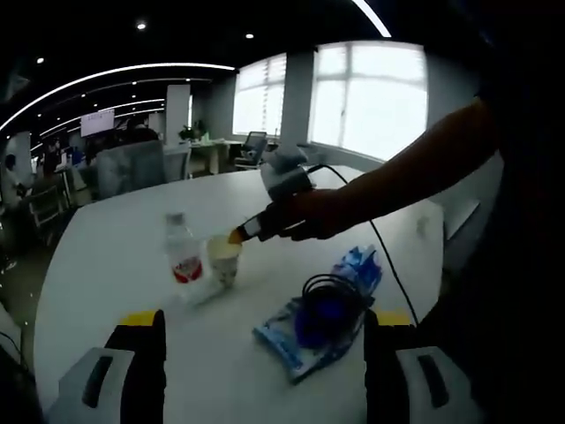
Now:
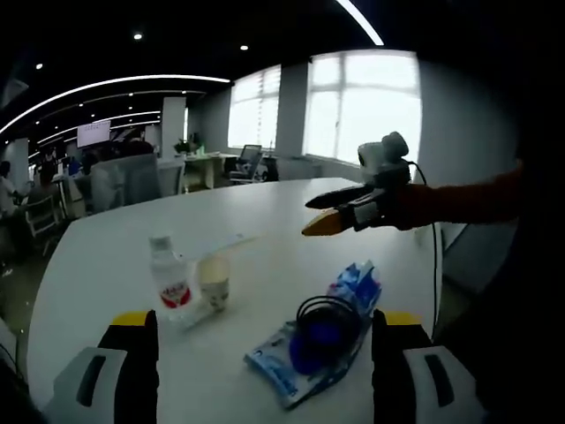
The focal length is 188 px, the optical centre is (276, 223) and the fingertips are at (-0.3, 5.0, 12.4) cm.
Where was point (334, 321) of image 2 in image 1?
[337, 298]
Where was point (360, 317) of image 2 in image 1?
[362, 297]
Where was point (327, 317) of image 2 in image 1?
[330, 295]
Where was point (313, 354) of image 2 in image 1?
[318, 329]
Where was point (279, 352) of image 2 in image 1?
[285, 326]
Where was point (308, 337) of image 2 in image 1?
[313, 313]
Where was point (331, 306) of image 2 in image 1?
[335, 285]
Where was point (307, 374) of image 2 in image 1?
[312, 348]
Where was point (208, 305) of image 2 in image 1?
[218, 282]
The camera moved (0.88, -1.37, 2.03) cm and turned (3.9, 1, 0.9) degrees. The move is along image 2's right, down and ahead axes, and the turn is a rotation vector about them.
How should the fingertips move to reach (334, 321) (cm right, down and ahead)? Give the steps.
In image 1: (337, 298)
Lens distortion: too large to triangulate
Depth by eye ≈ 29.1 cm
Right of the camera ≈ 10.4 cm
Down from the camera ≈ 17.4 cm
Offset = (right, down, depth) − fingertips = (10.4, 17.4, 29.1) − (-0.3, 5.0, 12.4) = (10.7, 12.4, 16.7) cm
Between the fingers? no
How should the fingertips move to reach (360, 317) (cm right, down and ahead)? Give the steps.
In image 1: (362, 297)
Lens distortion: too large to triangulate
Depth by eye ≈ 29.6 cm
Right of the camera ≈ 16.0 cm
Down from the camera ≈ 17.7 cm
Offset = (right, down, depth) − fingertips = (16.0, 17.7, 29.6) − (-0.3, 5.0, 12.4) = (16.3, 12.7, 17.2) cm
Between the fingers? no
